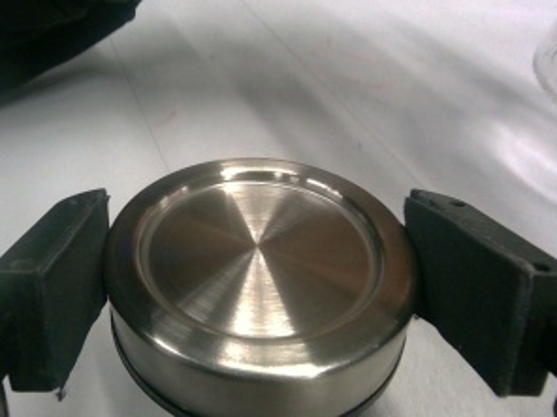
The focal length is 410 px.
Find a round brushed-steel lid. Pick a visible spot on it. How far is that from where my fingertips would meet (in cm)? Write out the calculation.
Where the fingertips would meet: pixel (251, 215), depth ≈ 11.2 cm
Round brushed-steel lid: pixel (260, 271), depth ≈ 8.2 cm
Forward = object depth - fingertip depth = 8.2 - 11.2 = -3.0 cm
Right of the fingertips ≈ -0.1 cm
Down from the fingertips ≈ 1.0 cm
Distance = √(forward² + right² + down²) = √((-3.0)² + (-0.1)² + 1.0²) = 3.2 cm
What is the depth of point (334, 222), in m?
0.09
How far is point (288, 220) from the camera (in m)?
0.09
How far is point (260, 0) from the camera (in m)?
0.28
